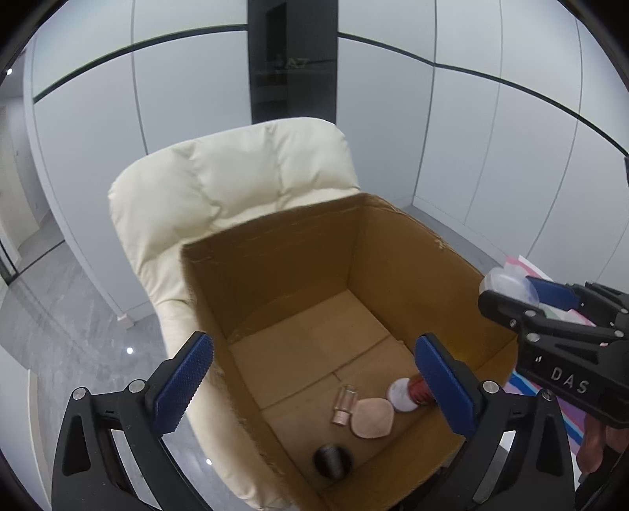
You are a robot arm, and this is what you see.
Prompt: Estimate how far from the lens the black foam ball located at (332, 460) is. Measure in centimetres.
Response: approx. 25.1cm

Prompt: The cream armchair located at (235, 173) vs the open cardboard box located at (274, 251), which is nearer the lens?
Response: the open cardboard box

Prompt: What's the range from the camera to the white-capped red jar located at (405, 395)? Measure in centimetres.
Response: approx. 30.9cm

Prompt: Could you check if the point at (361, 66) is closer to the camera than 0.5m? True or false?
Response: false

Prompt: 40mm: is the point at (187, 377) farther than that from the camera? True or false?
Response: true

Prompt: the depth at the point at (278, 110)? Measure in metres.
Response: approx. 0.739m

